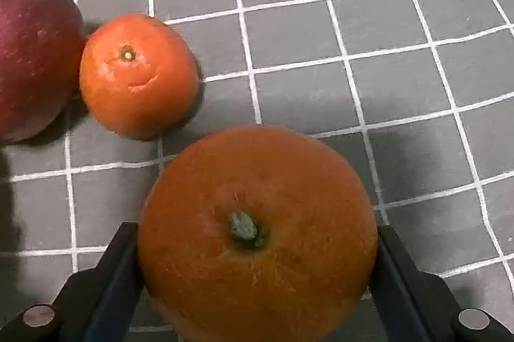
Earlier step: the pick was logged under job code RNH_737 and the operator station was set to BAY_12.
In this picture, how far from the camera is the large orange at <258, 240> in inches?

3.5

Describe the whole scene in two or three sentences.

A large round orange citrus fruit sits between the two dark jaws of a gripper, with its green stem end facing up. A smaller orange fruit and part of a reddish round fruit are at the upper left. Everything is above a grey cloth patterned with a grid of white lines.

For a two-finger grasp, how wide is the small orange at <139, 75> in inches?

1.7

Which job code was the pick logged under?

The pick was logged under job code RNH_737.

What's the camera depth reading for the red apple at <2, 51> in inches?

4.7

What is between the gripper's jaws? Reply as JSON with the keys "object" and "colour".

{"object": "round citrus fruit", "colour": "orange"}

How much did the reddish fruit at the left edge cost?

The photo can't show what that fruit cost, so I can't tell.

